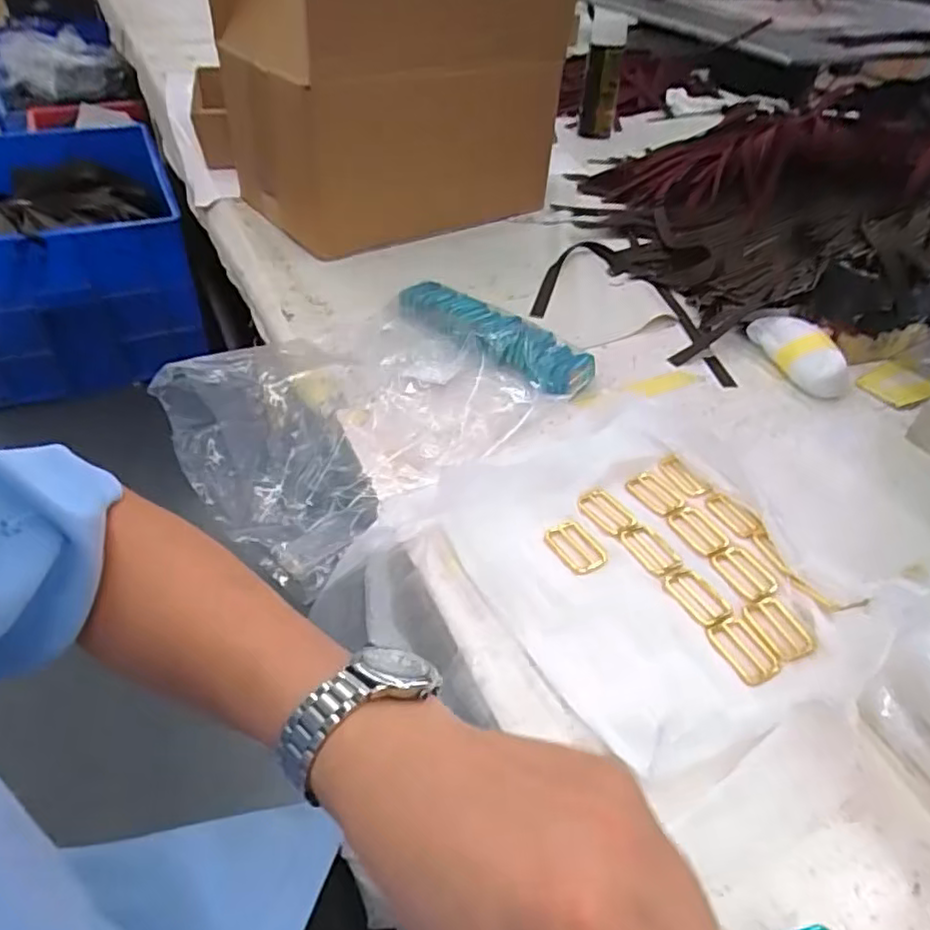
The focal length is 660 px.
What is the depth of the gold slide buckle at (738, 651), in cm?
42.5
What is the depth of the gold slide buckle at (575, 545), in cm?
48.1
